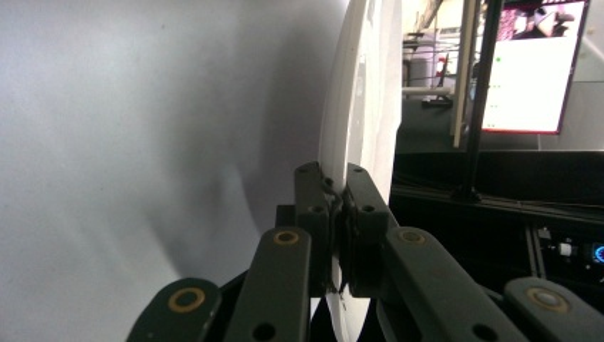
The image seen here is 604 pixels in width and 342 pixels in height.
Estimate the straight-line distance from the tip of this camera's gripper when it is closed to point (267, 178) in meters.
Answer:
0.049

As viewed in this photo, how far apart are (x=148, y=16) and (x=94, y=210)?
0.054 meters

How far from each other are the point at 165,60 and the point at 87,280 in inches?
2.52

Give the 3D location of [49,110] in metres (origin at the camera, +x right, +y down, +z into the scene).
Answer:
(-0.055, -0.013, 0.067)

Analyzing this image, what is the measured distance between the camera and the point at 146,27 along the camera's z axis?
8.4 cm

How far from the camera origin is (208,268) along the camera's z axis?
12.3cm

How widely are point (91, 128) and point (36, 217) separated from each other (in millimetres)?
23

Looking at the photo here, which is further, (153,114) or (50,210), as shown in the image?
(153,114)

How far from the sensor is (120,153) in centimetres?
8.3

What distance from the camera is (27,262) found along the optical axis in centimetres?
6.7

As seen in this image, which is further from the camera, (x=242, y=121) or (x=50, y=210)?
(x=242, y=121)

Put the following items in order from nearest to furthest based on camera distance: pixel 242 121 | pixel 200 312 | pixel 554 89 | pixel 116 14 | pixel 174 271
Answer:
pixel 200 312, pixel 116 14, pixel 174 271, pixel 242 121, pixel 554 89

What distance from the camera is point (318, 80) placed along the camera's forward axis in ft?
0.650

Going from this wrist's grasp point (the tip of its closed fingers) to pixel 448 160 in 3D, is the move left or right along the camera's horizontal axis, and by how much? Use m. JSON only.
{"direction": "right", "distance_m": 0.519}

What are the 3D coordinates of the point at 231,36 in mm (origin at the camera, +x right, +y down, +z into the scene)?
(-26, -51, 116)

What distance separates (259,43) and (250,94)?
23 mm

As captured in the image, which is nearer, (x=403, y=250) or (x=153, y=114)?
(x=403, y=250)

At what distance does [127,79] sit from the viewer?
0.268 ft

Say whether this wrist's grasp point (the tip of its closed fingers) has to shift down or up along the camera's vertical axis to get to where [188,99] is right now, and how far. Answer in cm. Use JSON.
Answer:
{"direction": "up", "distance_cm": 3.0}

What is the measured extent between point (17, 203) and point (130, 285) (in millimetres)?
39

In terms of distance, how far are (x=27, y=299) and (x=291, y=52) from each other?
141mm

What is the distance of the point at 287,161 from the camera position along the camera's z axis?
173 millimetres

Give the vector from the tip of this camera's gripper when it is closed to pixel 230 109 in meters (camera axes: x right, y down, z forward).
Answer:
(-0.037, -0.031, 0.010)

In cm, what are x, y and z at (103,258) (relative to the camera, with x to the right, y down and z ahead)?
(-5.3, 2.4, 8.2)

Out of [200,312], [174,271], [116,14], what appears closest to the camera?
[200,312]

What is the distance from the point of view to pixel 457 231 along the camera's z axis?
1007 mm

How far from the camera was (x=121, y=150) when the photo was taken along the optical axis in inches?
3.27
